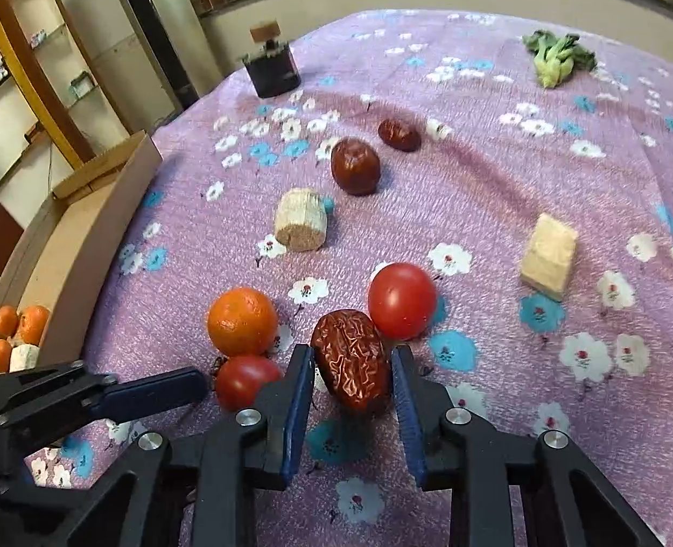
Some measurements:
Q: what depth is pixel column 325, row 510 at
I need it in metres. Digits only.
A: 0.106
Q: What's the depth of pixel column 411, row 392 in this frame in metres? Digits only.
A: 0.092
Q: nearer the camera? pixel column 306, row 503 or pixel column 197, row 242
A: pixel column 306, row 503
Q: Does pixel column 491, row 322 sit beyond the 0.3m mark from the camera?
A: no
